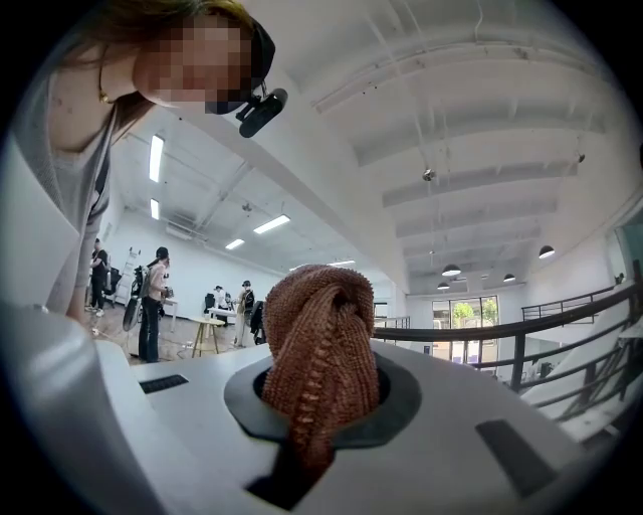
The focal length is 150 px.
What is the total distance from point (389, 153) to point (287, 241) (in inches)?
189.11

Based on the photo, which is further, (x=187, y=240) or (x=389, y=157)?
(x=187, y=240)

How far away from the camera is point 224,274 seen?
625.0 centimetres

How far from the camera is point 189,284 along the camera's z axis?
16.361 feet

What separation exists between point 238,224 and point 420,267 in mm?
7731

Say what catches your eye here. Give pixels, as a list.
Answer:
- cloth (319, 342)

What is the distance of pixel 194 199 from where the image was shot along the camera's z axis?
11.377 ft

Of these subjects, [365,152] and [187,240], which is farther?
[187,240]

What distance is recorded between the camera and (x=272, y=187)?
3325 millimetres

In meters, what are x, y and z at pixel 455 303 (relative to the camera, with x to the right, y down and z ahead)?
(6.012, 1.970, 5.659)

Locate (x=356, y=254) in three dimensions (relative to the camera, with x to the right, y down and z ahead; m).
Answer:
(1.296, -0.241, 6.397)

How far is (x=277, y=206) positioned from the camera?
4010 mm

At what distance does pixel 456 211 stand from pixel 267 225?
4955 millimetres

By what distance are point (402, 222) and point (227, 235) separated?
6.63 meters

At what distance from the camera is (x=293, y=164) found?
1.21 m

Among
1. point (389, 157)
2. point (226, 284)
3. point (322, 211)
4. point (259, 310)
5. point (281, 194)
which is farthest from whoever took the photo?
point (226, 284)

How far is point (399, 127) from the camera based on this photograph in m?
1.78

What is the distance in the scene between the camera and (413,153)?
219.5cm
